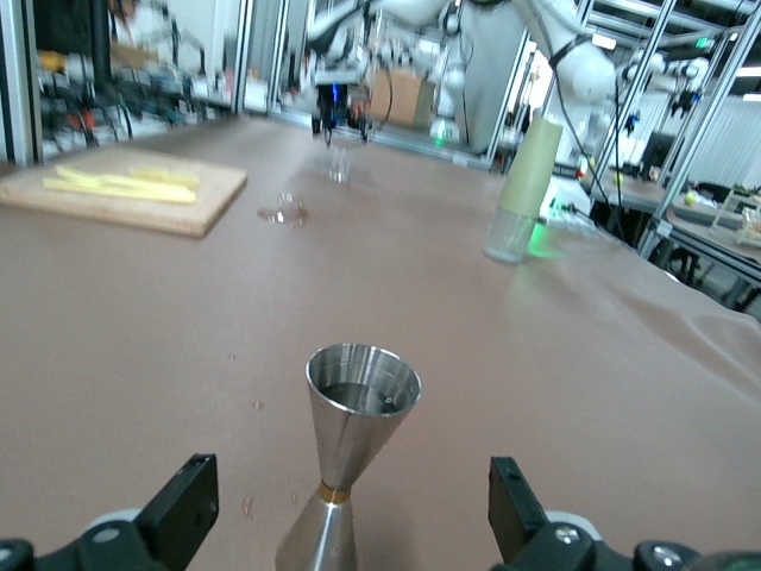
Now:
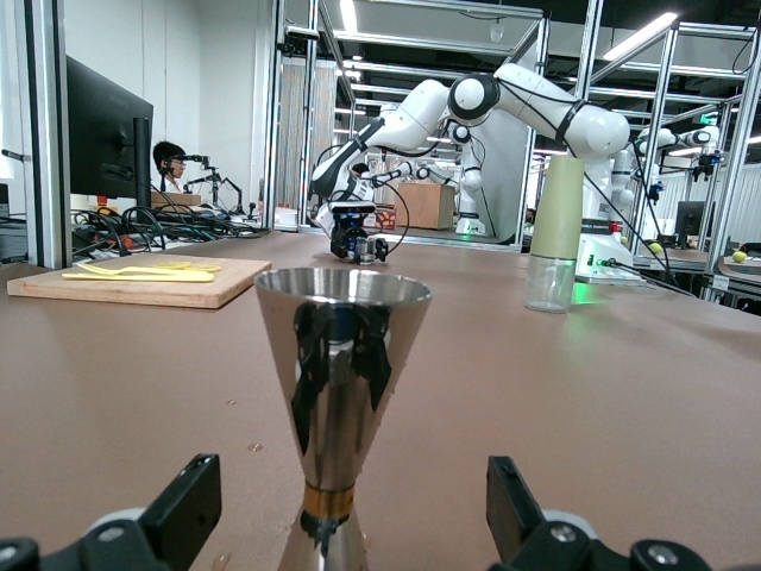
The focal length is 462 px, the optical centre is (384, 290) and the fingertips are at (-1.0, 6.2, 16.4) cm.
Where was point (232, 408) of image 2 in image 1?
[232, 364]
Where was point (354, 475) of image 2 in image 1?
[357, 476]
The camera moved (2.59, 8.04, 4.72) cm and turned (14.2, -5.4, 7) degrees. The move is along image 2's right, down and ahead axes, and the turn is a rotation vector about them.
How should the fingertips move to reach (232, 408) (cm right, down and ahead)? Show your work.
In image 1: (232, 364)
Lens distortion: small
Corrected for the turn = (232, 364) rotated by (-14.2, 5.4, -7) degrees = (287, 502)
Disparity in y = 502 - 408 = 94 px
Pixels from centre = 502 - 290 = 212 px
Depth = (focal length * move down - pixels from centre * move ahead) / disparity = (462 * 8.04 - 212 * 4.72) / 94 = (3714.48 - 1000.64) / 94 = 2713.84 / 94 = 28.9 cm
Right of the camera = (x - centre x) * depth / focal length = (232 - 384) * 28.9 / 462 = -9.5 cm
Down from the camera = (y - centre y) * depth / focal length = (408 - 290) * 28.9 / 462 = 7.4 cm
Offset = (right, down, depth) - fingertips = (-9.5, 7.4, 28.9) - (-1.0, 6.2, 16.4) = (-8.5, 1.2, 12.5) cm
Between the fingers? no
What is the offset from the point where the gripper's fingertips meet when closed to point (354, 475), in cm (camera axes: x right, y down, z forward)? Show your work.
In image 1: (357, 476)
Lens distortion: small
Corrected for the turn = (357, 476) rotated by (-14.2, 5.4, -7) degrees = (434, 627)
Disparity in y = 627 - 475 = 152 px
Pixels from centre = 627 - 290 = 337 px
Depth = (focal length * move down - pixels from centre * move ahead) / disparity = (462 * 8.04 - 337 * 4.72) / 152 = (3714.48 - 1590.64) / 152 = 2123.84 / 152 = 14.0 cm
Right of the camera = (x - centre x) * depth / focal length = (354 - 384) * 14.0 / 462 = -0.9 cm
Down from the camera = (y - centre y) * depth / focal length = (475 - 290) * 14.0 / 462 = 5.6 cm
Offset = (right, down, depth) - fingertips = (-0.9, 5.6, 14.0) - (-1.0, 6.2, 16.4) = (0.1, -0.6, -2.4) cm
Between the fingers? yes
